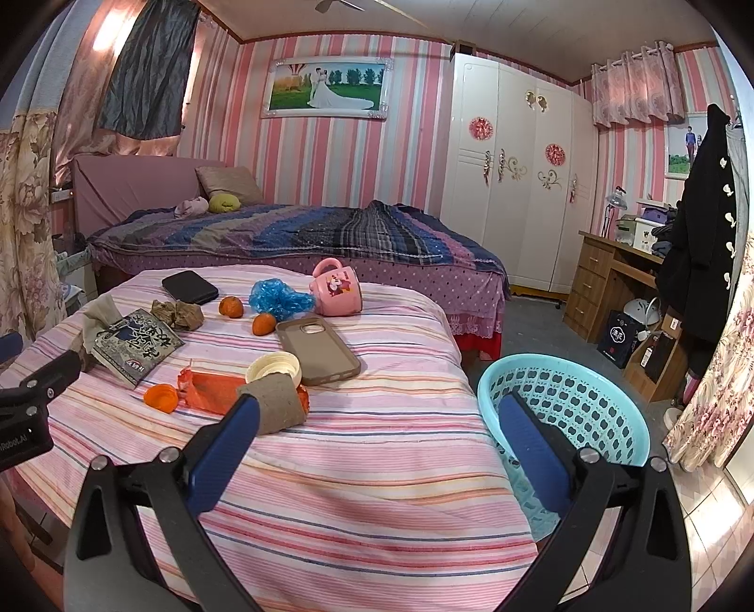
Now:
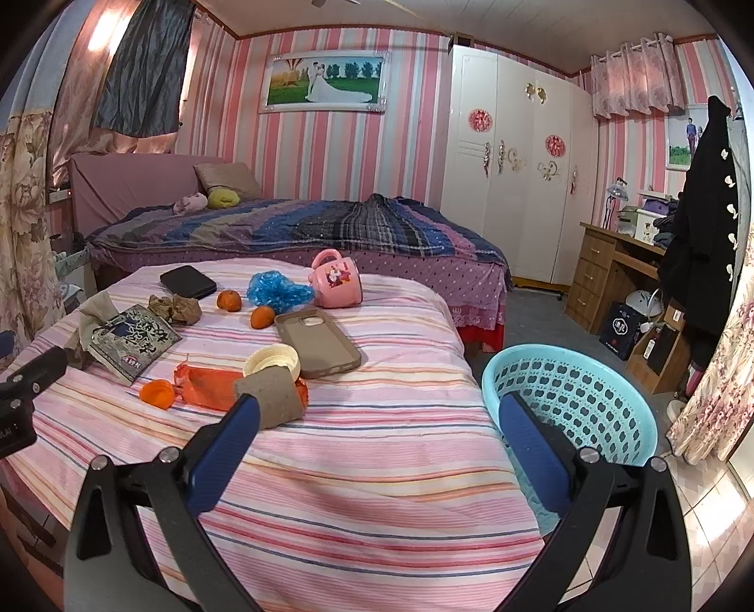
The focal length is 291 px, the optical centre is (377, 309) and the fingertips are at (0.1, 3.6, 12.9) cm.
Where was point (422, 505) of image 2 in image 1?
[418, 508]
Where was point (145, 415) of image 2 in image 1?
[150, 419]
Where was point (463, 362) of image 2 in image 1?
[460, 371]
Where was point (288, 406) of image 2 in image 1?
[290, 412]
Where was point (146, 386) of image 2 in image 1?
[150, 390]
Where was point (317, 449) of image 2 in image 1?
[318, 453]
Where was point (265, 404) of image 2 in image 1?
[268, 409]
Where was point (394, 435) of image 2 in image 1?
[392, 441]
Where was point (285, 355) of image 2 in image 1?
[286, 362]
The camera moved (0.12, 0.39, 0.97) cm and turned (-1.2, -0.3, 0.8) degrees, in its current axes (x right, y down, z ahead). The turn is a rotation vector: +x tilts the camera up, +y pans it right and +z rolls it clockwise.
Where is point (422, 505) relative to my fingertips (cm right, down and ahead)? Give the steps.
Match in image 1: (418, 508)
Lens distortion: too large to triangulate
Depth by eye ~ 17.0 cm
Right of the camera ~ 3.1 cm
Down from the camera ~ 13.9 cm
Offset = (right, down, depth) - fingertips = (3.1, 13.9, 17.0) - (0.1, 3.6, 12.9) = (3.0, 10.3, 4.1) cm
Between the fingers? no
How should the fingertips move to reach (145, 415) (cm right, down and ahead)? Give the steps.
Match in image 1: (150, 419)
Lens distortion: too large to triangulate
Depth by eye ~ 19.6 cm
Right of the camera ~ -22.0 cm
Down from the camera ~ 10.1 cm
Offset = (right, down, depth) - fingertips = (-22.0, 10.1, 19.6) - (0.1, 3.6, 12.9) = (-22.1, 6.5, 6.7) cm
Between the fingers? no
